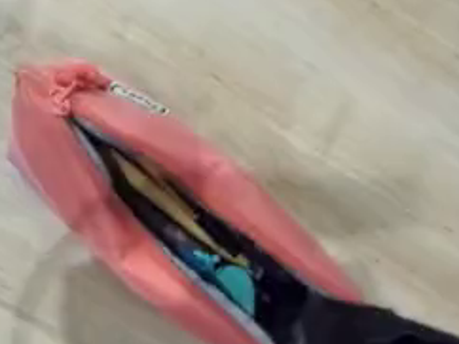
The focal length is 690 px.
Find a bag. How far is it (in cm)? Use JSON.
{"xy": [167, 211], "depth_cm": 40.7}
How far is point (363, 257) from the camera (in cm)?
44.7
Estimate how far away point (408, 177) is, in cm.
44.3
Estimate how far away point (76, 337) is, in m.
0.445
